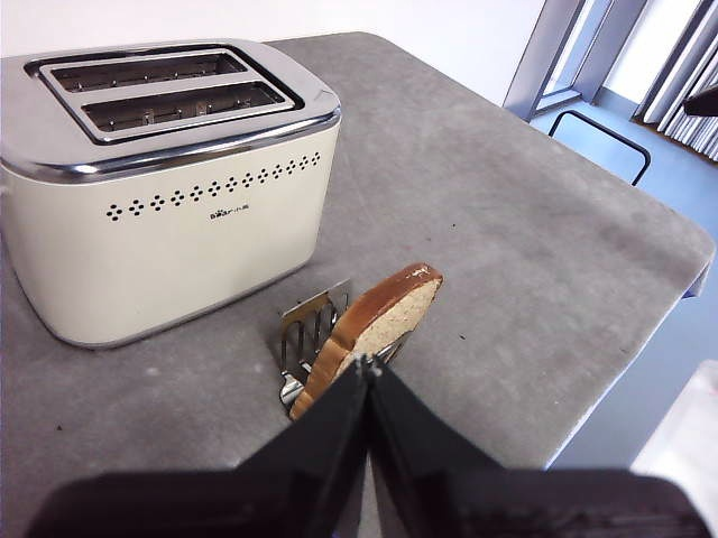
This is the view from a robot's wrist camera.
(1) For the toaster, give the up-or-down offset from the gripper's boresight in the wrist image. Answer in a sentence.
Solution: To bring the jaws onto the toaster vertically in the wrist view, the gripper should travel 21 mm up.
(2) How far should the end effector advance along its axis to be level with the toaster? Answer in a sentence.
Solution: The forward distance from the fingertips along the gripper's axis to the toaster is 208 mm.
(3) Give the distance from the end effector fingertips to the bread. Answer in a sentence.
Solution: Right now, the bread is 193 mm from the gripper tips.
